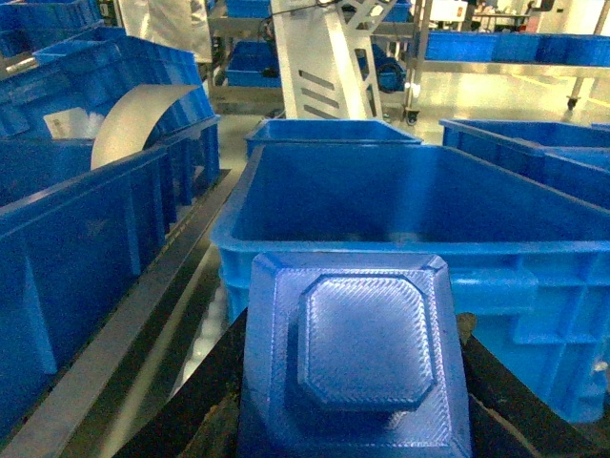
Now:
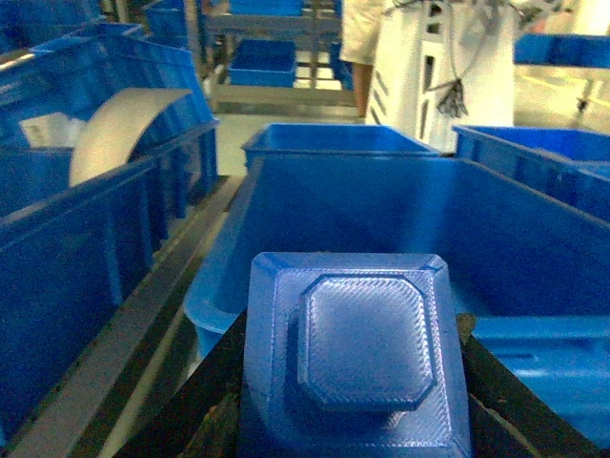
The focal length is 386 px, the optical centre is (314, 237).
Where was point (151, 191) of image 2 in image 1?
[161, 178]
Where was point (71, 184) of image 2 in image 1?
[92, 171]
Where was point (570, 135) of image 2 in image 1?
[548, 127]
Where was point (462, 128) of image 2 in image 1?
[448, 121]
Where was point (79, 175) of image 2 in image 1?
[100, 161]
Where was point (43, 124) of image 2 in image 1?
[64, 118]
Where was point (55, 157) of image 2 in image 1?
[76, 148]
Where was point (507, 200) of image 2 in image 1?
[480, 178]
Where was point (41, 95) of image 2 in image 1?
[62, 92]
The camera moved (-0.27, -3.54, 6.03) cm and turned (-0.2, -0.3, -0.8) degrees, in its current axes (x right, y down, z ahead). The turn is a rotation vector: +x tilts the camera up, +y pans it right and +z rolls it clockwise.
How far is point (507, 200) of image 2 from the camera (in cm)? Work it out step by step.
Match in image 1: (480, 178)
Lens distortion: small
Corrected for the turn = (480, 178) rotated by (0.2, 0.3, 0.8) degrees = (483, 179)
Parallax in x = 483 - 507 = -24 px
Pixels from centre = 483 - 314 = 169 px
Depth = (focal length * move right - pixels from centre * move ahead) / parallax = (386 * (-0.27) - 169 * 6.03) / (-24) = (-104.22 - 1019.07) / (-24) = -1123.29 / (-24) = 46.8 cm
